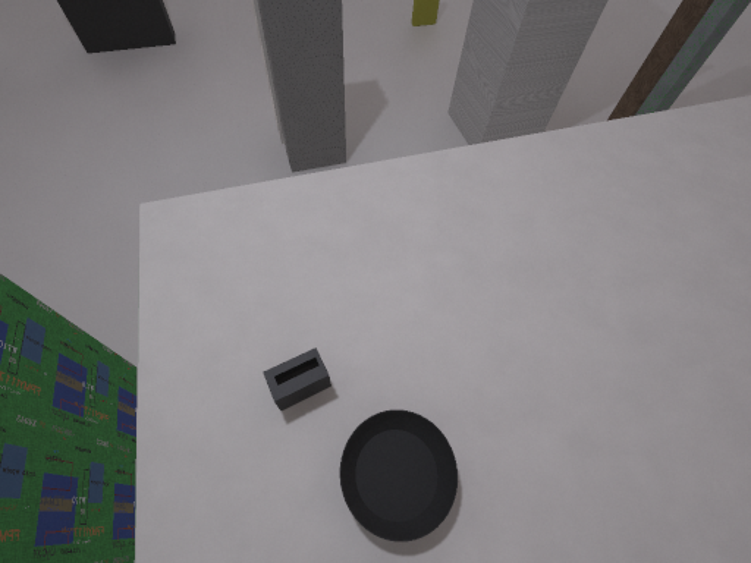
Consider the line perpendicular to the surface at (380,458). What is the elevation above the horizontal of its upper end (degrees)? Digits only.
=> 90
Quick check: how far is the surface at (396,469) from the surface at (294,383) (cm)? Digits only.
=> 16.4
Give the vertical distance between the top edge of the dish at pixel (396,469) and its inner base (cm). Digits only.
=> 3.1
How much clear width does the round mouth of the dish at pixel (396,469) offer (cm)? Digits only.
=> 13.4
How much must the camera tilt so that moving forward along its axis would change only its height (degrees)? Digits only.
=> 32
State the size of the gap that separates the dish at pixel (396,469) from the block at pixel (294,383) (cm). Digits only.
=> 6.8
